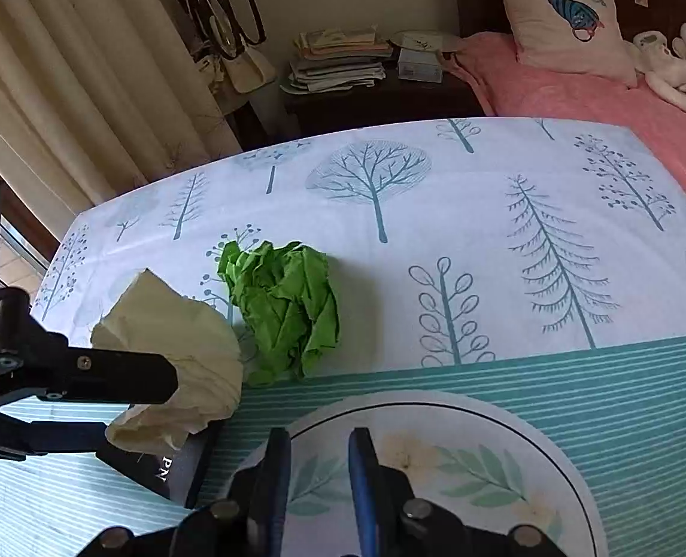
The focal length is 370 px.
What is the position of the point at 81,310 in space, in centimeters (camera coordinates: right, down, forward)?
(-22.6, 1.9, 26.0)

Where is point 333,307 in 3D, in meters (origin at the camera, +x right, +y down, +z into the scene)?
(-0.005, 0.015, 0.194)

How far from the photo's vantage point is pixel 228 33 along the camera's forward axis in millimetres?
673

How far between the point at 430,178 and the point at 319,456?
0.208 metres

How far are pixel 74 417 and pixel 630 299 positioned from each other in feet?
1.251

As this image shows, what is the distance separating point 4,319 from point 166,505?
13.7 cm

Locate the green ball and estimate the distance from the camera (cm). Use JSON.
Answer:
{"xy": [288, 303], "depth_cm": 18.2}

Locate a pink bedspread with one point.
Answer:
(617, 111)

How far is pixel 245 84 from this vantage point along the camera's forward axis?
2.438 ft

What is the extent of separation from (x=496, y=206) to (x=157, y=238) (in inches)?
10.69

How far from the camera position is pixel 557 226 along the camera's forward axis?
219 mm

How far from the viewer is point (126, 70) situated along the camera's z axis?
0.455m

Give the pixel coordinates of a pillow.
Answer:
(557, 9)

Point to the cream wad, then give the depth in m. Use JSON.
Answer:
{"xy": [186, 350], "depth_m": 0.139}

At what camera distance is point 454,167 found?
10.66 inches

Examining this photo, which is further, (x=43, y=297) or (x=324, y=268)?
(x=43, y=297)

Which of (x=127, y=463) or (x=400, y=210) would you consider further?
(x=400, y=210)

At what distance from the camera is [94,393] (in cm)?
10.1

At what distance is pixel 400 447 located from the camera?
0.508ft

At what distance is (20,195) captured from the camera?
390 mm
